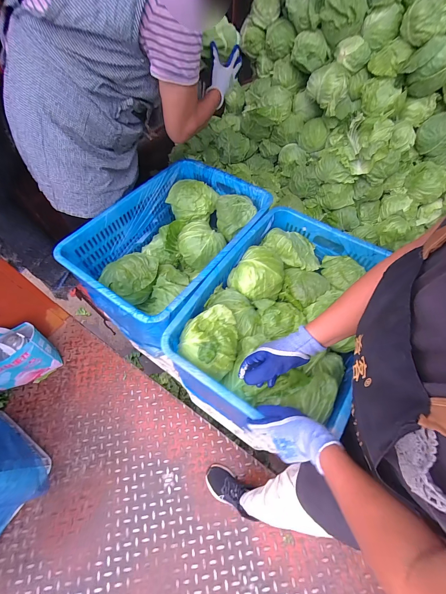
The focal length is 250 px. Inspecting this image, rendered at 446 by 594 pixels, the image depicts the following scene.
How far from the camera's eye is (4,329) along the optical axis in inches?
38.65

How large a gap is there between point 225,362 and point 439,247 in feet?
1.471

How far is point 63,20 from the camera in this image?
1.570 feet

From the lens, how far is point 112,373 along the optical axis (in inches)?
46.99

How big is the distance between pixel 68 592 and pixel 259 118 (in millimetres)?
2071

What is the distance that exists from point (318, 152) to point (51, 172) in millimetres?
1269

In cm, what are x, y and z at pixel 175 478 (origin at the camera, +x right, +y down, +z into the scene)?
(-19.4, 73.6, 100.5)

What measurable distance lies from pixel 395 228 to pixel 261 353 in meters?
1.128

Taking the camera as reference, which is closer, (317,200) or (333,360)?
(333,360)

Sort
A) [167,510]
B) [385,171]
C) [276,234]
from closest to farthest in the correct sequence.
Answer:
1. [276,234]
2. [167,510]
3. [385,171]

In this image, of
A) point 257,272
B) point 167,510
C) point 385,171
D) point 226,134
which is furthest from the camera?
point 226,134

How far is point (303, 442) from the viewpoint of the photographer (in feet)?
1.402

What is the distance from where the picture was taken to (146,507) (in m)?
0.951

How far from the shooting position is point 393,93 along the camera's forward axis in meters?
1.077

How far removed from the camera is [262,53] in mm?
1294

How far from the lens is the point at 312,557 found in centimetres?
88.8

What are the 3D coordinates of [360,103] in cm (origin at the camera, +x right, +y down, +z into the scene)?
(67.1, -94.5, 121.1)

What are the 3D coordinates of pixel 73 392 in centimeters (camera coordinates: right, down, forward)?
(-68.4, 43.9, 113.8)

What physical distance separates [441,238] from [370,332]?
12.6 cm

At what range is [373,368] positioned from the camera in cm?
28.6

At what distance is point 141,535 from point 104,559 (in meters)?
0.138

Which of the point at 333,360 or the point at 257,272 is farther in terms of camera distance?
the point at 257,272
